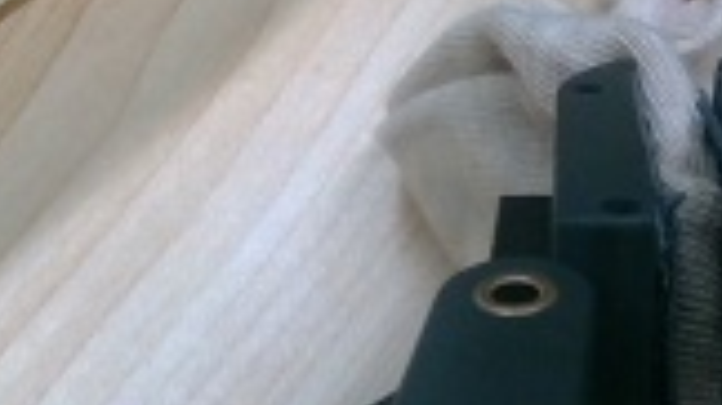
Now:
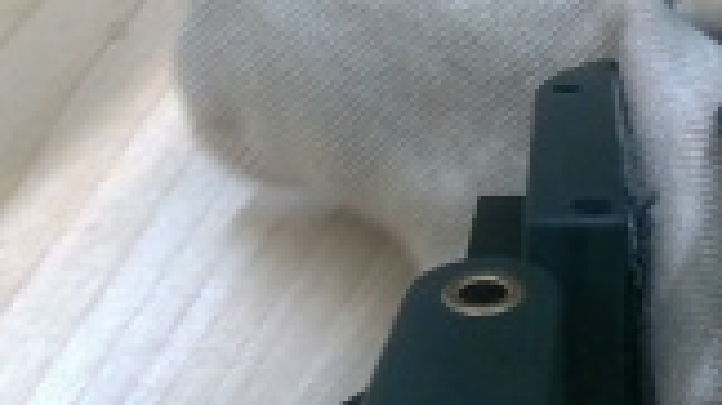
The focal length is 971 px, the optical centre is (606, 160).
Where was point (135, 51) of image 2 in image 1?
out of view
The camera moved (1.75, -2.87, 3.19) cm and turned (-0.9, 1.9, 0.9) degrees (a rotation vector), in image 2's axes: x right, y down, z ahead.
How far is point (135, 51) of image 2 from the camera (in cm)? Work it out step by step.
Same point in image 1: out of view, so can't triangulate
Depth ≈ 16.0 cm
